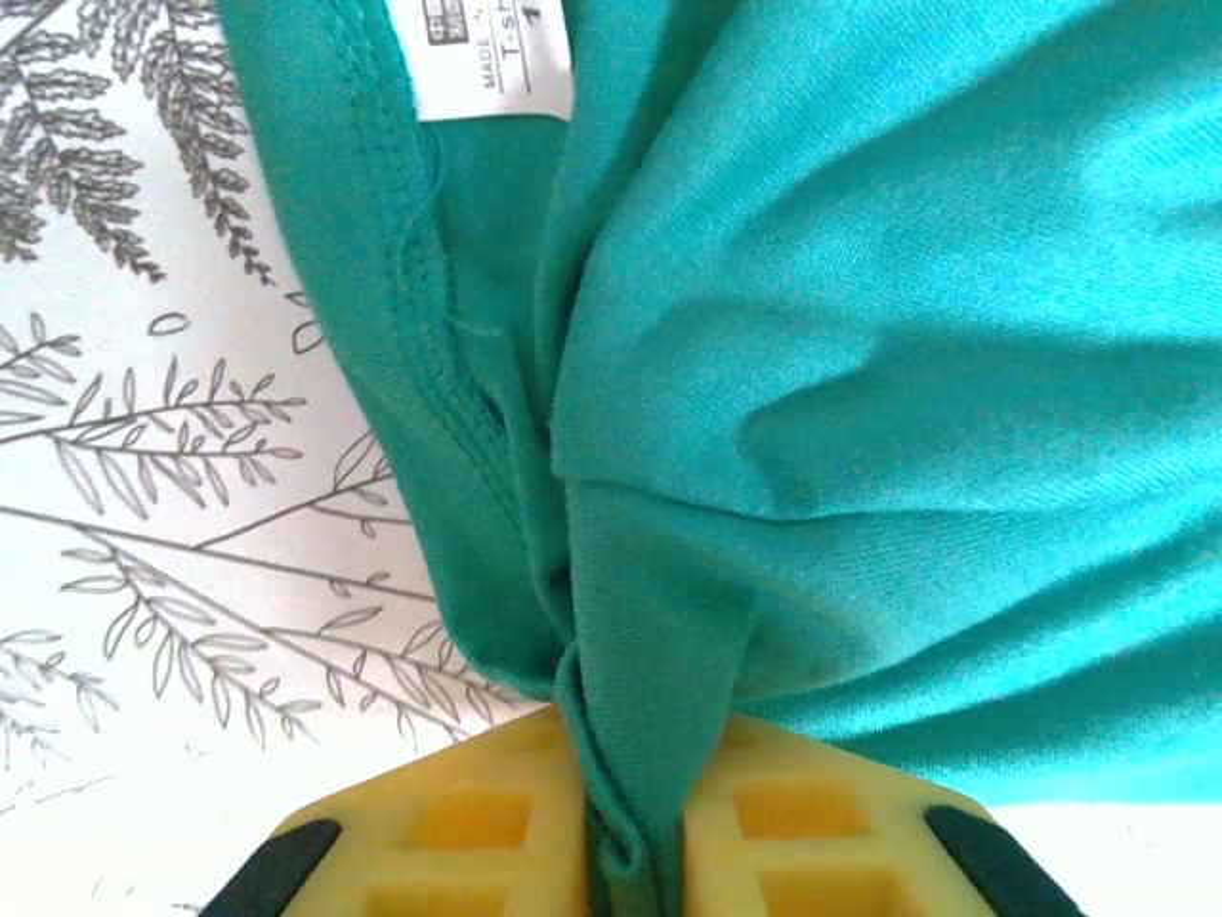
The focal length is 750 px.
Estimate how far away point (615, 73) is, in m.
0.078
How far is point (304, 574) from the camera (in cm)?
9.6
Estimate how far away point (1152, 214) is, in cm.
8.0
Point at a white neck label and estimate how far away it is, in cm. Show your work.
Location: (487, 48)
Edge pixels: (407, 61), (569, 61)
Size in pixels = 569 - 407 = 162 px
Real size ≈ 1.8 cm
Depth = focal length * real size / size in pixels = 750 * 1.8 / 162 = 8.3 cm
